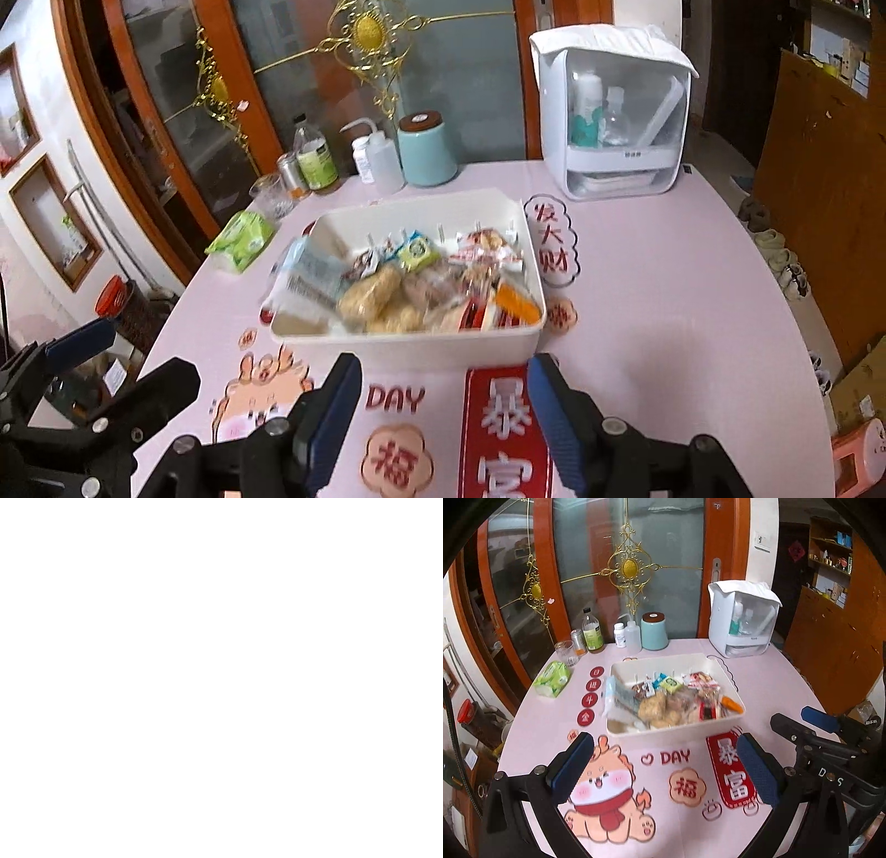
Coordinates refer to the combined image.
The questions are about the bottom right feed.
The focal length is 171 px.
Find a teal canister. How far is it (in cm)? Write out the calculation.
Location: (653, 632)
Opposite edges: (640, 632), (666, 630)
Span in the image = sqrt((666 - 640)^2 + (632 - 630)^2) = 26 px
Real span: about 9.9 cm
Depth = focal length * real span / span in the image = 171 * 9.9 / 26 = 65.1 cm
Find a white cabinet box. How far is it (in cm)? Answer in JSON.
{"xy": [741, 622], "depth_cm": 56.3}
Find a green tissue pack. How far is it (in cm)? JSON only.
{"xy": [551, 679], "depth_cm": 51.2}
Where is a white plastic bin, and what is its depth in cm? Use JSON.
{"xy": [731, 691], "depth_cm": 41.8}
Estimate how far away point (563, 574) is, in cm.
50.1
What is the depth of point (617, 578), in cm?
56.3
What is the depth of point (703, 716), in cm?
41.9
